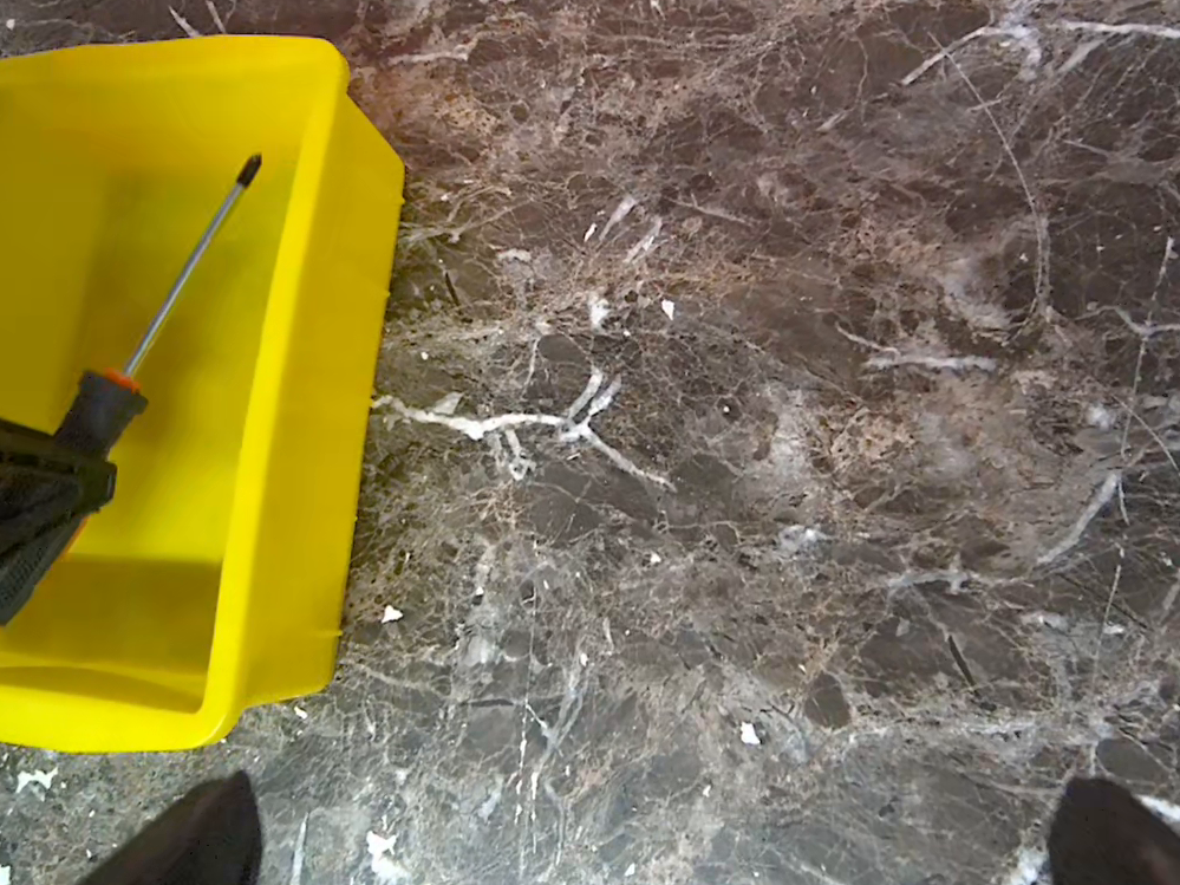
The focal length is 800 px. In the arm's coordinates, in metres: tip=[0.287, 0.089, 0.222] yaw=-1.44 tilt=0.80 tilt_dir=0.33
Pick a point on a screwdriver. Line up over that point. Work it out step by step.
Screwdriver: at (110, 399)
Spot straight below the gripper: (756, 700)
Error right in the picture ≈ -0.238 m
Error up in the picture ≈ 0.103 m
Picture right, in the arm's axes = (cos(yaw), sin(yaw)) = (cos(-1.44), sin(-1.44)) = (0.130, -0.991)
Picture up, in the arm's axes = (-sin(yaw), cos(yaw)) = (0.991, 0.130)
Move = error right · picture right + error up · picture up = -0.238 · (0.130, -0.991) + 0.103 · (0.991, 0.130) = (0.071, 0.249) m
New position = tip + move = (0.287, 0.089) + (0.071, 0.249) = (0.358, 0.338) m
Distance to move = √(0.071² + 0.249²) = 0.259 m
Lined up before moving (within 0.02 m)? 0.259 ≥ 0.02, so no
